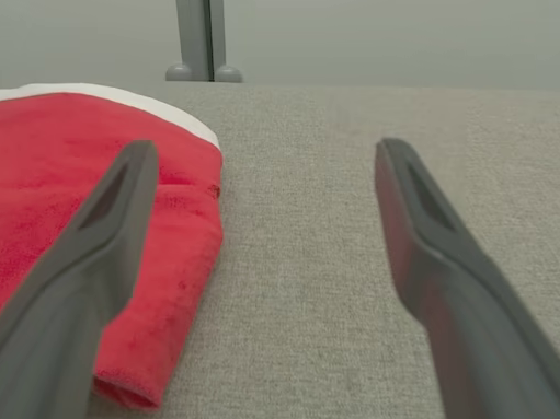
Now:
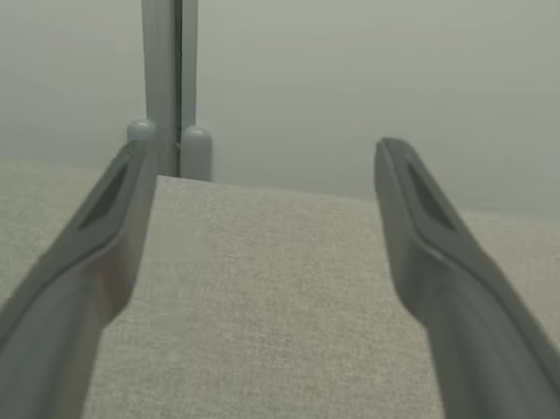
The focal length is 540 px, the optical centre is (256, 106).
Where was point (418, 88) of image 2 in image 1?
[422, 9]
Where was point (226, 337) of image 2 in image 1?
[289, 149]
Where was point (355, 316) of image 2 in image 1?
[384, 135]
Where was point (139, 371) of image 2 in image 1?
[230, 168]
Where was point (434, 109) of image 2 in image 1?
[438, 28]
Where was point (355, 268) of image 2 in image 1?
[381, 112]
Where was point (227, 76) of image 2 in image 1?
[251, 15]
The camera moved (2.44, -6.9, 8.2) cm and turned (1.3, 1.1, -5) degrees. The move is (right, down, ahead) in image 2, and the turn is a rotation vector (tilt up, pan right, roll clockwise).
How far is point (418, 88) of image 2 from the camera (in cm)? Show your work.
Match in image 1: (422, 9)
Lens distortion: small
Corrected for the turn = (422, 9) rotated by (-1.3, -1.1, 5) degrees = (417, 36)
Disparity in y = 36 - 88 = -52 px
Pixels from centre = 36 - 106 = -70 px
Depth = (focal length * move down - pixels from centre * move ahead) / disparity = (540 * (-6.9) - (-70) * 8.2) / (-52) = (-3726 - (-574)) / (-52) = -3152 / (-52) = 60.6 cm
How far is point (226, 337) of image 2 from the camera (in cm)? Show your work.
Match in image 1: (289, 149)
Lens distortion: small
Corrected for the turn = (289, 149) rotated by (-1.3, -1.1, 5) degrees = (274, 164)
Disparity in y = 164 - 337 = -173 px
Pixels from centre = 164 - 106 = 58 px
Depth = (focal length * move down - pixels from centre * move ahead) / disparity = (540 * (-6.9) - 58 * 8.2) / (-173) = (-3726 - 475.6) / (-173) = -4201.6 / (-173) = 24.3 cm
